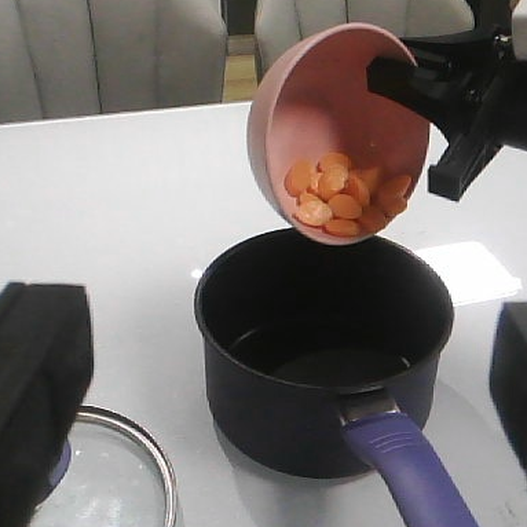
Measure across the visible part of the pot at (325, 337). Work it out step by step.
Physical size ≈ 14.5 cm
Edge pixels: (211, 407), (436, 377)
Apparent size = √((436 - 211)² + (407 - 377)²) = 227 px
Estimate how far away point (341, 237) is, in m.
0.407
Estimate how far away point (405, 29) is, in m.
1.427
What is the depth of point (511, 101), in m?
0.365
